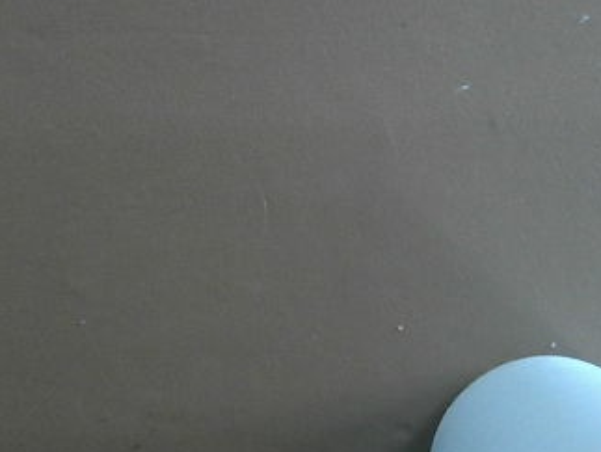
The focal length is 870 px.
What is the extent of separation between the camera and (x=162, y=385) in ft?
0.706

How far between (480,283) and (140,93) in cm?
9.5

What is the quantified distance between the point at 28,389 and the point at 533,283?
128 mm

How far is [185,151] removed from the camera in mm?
209

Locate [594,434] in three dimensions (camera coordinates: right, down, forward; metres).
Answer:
(0.053, 0.038, 0.154)

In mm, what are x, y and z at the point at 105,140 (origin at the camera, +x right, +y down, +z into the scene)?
(-47, -20, 208)

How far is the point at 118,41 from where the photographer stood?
20.6cm

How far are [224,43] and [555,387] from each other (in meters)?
0.110

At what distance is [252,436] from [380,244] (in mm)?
58

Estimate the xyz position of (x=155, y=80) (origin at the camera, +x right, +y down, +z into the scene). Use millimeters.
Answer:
(-34, -34, 207)

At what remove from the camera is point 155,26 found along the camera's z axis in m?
0.206

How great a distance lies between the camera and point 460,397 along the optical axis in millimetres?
215

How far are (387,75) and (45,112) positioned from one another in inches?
3.22

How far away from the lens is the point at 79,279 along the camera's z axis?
21.2 cm

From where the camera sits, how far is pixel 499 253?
0.702 feet

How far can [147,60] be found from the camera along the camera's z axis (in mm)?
207

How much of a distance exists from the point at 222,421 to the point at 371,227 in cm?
6.1

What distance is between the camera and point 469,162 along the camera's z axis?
211 millimetres
